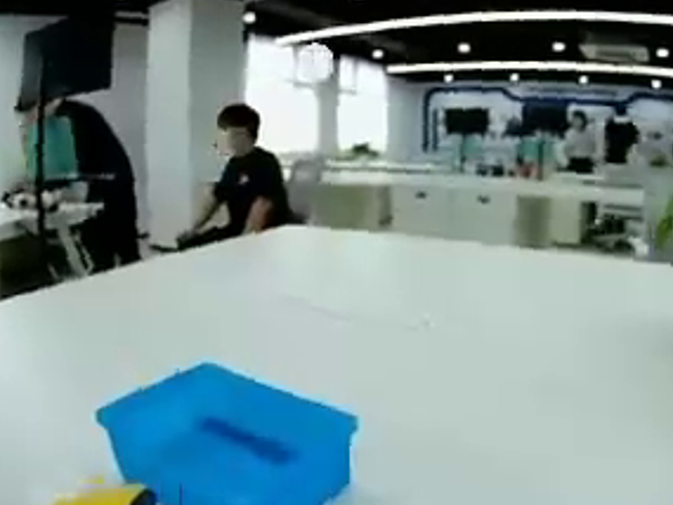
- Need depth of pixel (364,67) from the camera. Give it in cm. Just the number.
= 496.4
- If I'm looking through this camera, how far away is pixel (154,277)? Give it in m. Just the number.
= 1.011
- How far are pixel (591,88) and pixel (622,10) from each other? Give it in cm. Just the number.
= 93.5
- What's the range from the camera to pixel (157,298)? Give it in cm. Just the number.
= 85.0
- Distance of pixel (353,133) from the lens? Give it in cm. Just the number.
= 507.6
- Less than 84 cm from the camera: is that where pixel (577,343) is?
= yep
